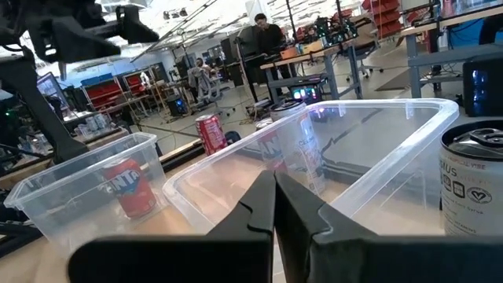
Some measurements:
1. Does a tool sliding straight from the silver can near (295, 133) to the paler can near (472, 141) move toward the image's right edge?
yes
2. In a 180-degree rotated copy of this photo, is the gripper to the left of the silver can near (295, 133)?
no
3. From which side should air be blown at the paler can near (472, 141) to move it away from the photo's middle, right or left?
left
